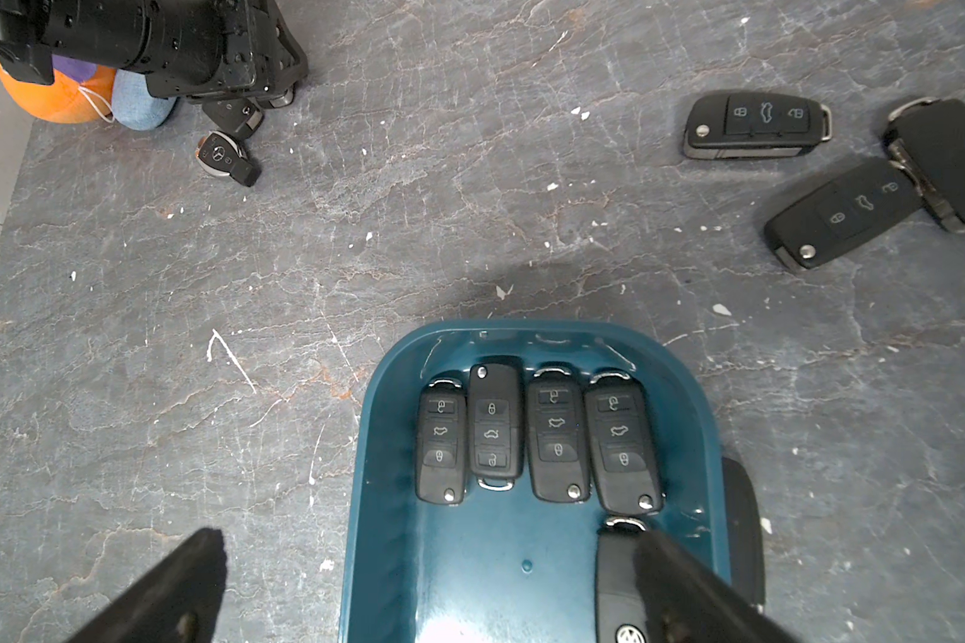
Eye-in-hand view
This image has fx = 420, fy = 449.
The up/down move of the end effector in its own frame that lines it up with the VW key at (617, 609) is 13 cm down.
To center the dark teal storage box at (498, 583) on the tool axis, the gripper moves 4 cm to the right and 16 cm down.
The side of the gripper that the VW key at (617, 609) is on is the right.
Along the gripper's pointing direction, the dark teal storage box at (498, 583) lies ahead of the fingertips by 9 cm.
